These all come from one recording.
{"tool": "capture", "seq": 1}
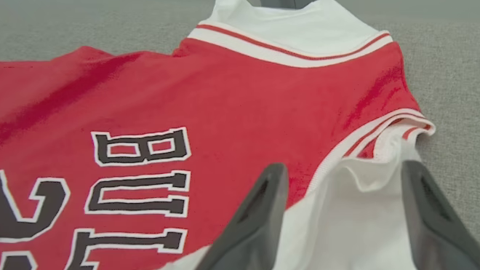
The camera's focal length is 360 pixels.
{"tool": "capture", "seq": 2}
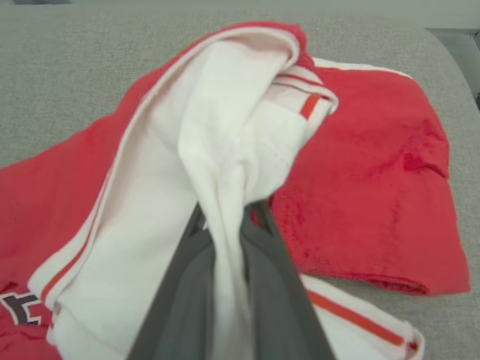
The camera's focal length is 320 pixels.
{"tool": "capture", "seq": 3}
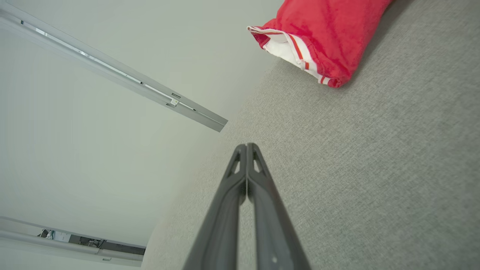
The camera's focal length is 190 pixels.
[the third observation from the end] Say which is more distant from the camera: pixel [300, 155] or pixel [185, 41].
I think pixel [185, 41].

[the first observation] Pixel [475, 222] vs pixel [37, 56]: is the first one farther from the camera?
no

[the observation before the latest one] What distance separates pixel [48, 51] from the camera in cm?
About 26.6 centimeters from the camera.

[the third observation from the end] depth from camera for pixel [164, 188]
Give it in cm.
I'd say 22.3 centimeters.

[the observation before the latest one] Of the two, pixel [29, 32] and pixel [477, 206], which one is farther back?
Pixel [29, 32] is more distant.

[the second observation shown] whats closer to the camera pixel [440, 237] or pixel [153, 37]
Pixel [440, 237] is closer to the camera.

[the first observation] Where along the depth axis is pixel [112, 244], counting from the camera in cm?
21.1 centimeters from the camera.

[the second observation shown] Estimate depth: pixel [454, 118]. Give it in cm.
The depth is 26.6 centimeters.

